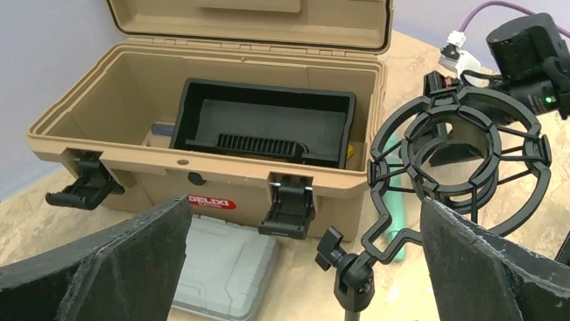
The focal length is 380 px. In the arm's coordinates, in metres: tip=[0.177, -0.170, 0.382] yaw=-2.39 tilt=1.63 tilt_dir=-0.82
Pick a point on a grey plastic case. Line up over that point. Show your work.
Grey plastic case: pixel (231, 254)
Spot straight below the gripper: below the picture
Error right in the picture ≈ -0.128 m
Error up in the picture ≈ 0.158 m
Picture right, in the arm's axes = (cos(yaw), sin(yaw)) = (cos(-2.39), sin(-2.39)) = (-0.731, -0.683)
Picture up, in the arm's axes = (-sin(yaw), cos(yaw)) = (0.683, -0.731)
Move = error right × picture right + error up × picture up = -0.128 × (-0.731, -0.683) + 0.158 × (0.683, -0.731) = (0.201, -0.028) m
Goal = tip + move = (0.177, -0.170) + (0.201, -0.028) = (0.378, -0.198) m
Length of the move = √(0.201² + (-0.028)²) = 0.203 m
Lined up to begin with (within 0.02 m)? 0.203 ≥ 0.02, so no
